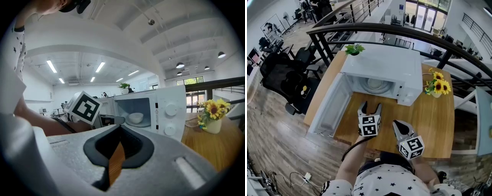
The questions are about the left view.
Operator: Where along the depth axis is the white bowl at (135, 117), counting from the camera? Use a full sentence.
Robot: In this image, the depth of the white bowl at (135, 117) is roughly 377 millimetres.
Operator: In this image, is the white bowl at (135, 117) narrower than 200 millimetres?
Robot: yes
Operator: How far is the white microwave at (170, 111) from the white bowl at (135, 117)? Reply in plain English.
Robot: Straight-line distance, the white microwave at (170, 111) to the white bowl at (135, 117): 256 millimetres.
